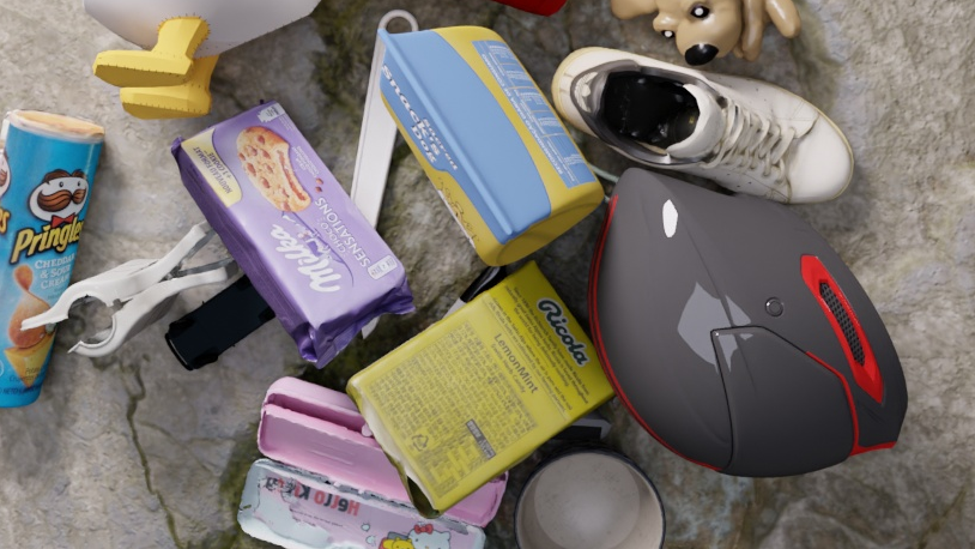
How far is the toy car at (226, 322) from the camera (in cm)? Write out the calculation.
Edge pixels: (175, 355), (259, 293)
Real size ≈ 8.4 cm
Size in pixels = √((259 − 175)² + (355 − 293)²) = 104 px
Focal length ≈ 1100 px
Depth = focal length × real size / size in pixels = 1100 × 8.4 / 104 = 88.8 cm
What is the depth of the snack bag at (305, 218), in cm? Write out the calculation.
Edge pixels: (172, 146), (413, 309)
Real size ≈ 22.1 cm
Size in pixels = √((413 − 172)² + (309 − 146)²) = 291 px
Depth = focal length × real size / size in pixels = 1100 × 22.1 / 291 = 83.5 cm
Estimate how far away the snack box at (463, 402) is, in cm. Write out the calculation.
Edge pixels: (383, 452), (580, 324)
Real size ≈ 17.5 cm
Size in pixels = √((580 − 383)² + (452 − 324)²) = 235 px
Depth = focal length × real size / size in pixels = 1100 × 17.5 / 235 = 81.9 cm
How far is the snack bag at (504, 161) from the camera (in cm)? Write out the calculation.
Edge pixels: (380, 28), (530, 255)
Real size ≈ 19.0 cm
Size in pixels = √((530 − 380)² + (255 − 28)²) = 272 px
Depth = focal length × real size / size in pixels = 1100 × 19.0 / 272 = 76.8 cm
